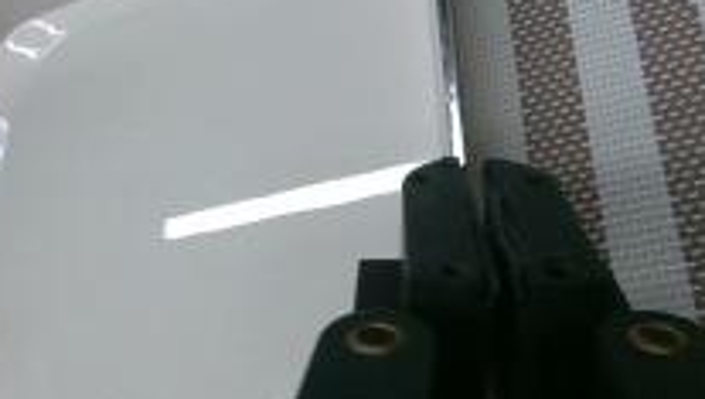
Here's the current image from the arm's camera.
how far between the spot at pixel (226,250) and the plate at (182,223)
Answer in centimetres.
Roughly 1.7 cm in a straight line.
how far between the spot at pixel (165,352) and the spot at pixel (315,373)
Answer in centimetres.
Roughly 9.1 cm in a straight line.
how far between the spot at pixel (611,56) and the spot at pixel (45,243)
Answer in centimetres.
Roughly 13.4 cm in a straight line.
how far between the spot at pixel (502,257) and the spot at pixel (437,329)
Answer in centimetres.
Roughly 1.2 cm in a straight line.
